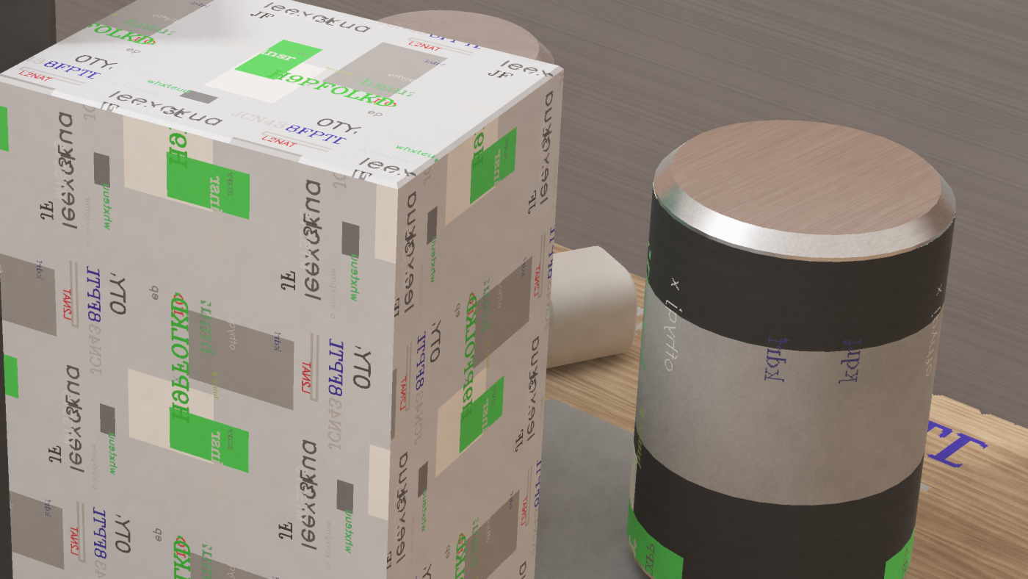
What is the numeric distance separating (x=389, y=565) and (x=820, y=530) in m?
0.169

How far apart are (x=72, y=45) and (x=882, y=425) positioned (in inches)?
9.01

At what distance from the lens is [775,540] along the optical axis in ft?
2.281

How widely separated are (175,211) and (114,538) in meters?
0.082

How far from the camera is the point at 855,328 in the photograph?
670 mm

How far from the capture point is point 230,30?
58.2 centimetres

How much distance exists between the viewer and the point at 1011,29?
1001 millimetres

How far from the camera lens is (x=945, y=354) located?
3.501 ft

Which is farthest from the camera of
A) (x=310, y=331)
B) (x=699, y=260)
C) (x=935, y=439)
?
(x=935, y=439)

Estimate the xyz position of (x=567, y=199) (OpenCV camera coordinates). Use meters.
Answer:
(0.022, -0.037, 1.162)

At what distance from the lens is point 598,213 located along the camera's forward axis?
115.4 cm

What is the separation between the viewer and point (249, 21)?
1.925 feet

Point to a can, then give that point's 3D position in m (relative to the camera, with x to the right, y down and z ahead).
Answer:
[787,354], at (0.065, 0.015, 0.672)

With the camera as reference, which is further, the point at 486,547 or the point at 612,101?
the point at 612,101

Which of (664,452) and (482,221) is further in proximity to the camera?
(664,452)

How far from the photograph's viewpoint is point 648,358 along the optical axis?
703 mm

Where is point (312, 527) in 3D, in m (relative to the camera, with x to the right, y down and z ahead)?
(-0.040, 0.047, 0.563)

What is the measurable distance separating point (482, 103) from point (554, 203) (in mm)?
40
